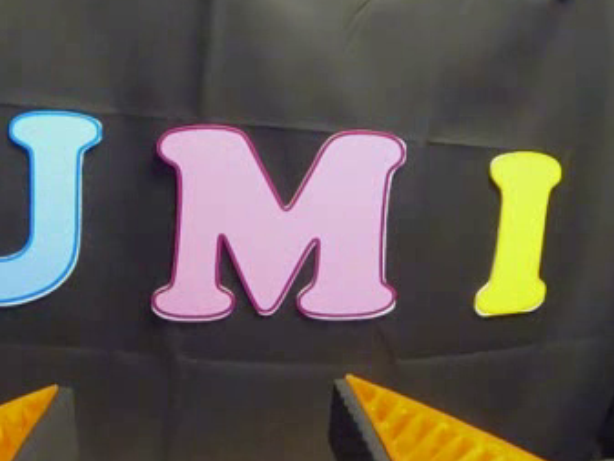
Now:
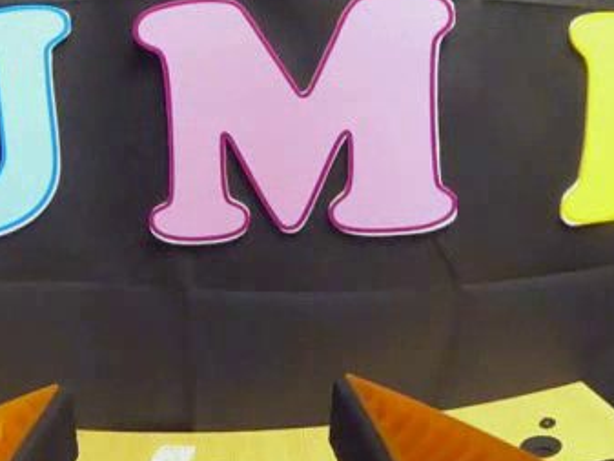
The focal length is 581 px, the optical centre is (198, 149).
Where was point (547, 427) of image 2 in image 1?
out of view
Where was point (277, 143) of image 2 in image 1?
[262, 244]
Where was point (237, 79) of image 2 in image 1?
[236, 193]
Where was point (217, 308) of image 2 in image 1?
[199, 374]
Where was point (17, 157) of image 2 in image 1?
[42, 239]
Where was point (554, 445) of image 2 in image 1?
out of view
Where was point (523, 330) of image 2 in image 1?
[446, 397]
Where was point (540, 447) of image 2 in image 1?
out of view
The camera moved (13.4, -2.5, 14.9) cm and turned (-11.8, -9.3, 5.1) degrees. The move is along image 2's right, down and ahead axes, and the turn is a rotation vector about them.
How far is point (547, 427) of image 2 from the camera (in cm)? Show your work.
Same point in image 1: out of view, so can't triangulate
Depth by eye: about 60.1 cm
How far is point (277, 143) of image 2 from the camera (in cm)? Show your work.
Same point in image 1: (262, 244)
Lens distortion: too large to triangulate
Depth by eye: about 62.2 cm
